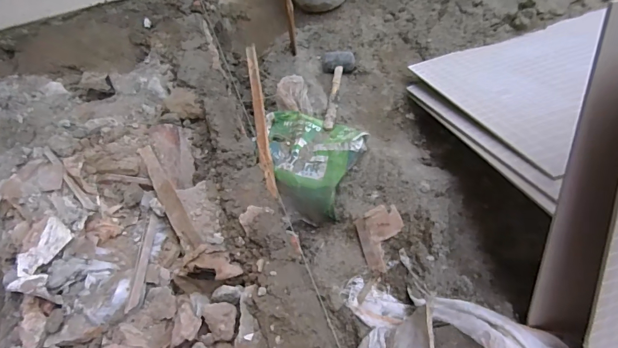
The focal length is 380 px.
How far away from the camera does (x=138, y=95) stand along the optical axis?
40.49 inches

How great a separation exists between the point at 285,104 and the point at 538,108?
1.988 ft

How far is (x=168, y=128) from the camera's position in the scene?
0.92 metres

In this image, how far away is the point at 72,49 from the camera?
108.5 centimetres

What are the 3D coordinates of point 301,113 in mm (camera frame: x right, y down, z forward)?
(-21, -170, 1072)

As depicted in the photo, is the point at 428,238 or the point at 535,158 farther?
the point at 428,238

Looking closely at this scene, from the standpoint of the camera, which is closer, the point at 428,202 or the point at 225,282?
the point at 225,282

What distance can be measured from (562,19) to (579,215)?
839 millimetres

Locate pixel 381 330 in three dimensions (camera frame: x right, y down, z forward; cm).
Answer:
(14.1, 30.4, 74.5)

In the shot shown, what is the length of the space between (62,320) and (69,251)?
0.13 meters

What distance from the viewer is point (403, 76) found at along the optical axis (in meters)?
1.14

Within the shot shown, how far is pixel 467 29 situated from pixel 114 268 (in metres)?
1.07

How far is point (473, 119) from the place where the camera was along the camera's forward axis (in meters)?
0.80

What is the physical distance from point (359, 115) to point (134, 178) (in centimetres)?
60.1

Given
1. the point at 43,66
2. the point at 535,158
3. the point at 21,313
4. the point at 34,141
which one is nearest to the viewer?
the point at 535,158

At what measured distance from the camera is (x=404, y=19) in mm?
1167

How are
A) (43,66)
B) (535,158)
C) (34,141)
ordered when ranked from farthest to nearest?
1. (43,66)
2. (34,141)
3. (535,158)

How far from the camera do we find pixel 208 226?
0.84 metres

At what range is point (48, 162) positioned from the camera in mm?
866

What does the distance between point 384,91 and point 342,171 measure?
357 mm

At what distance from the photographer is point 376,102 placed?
1096 mm

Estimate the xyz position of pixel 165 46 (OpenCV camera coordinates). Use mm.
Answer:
(-404, -359, 1081)

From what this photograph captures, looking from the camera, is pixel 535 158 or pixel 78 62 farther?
pixel 78 62
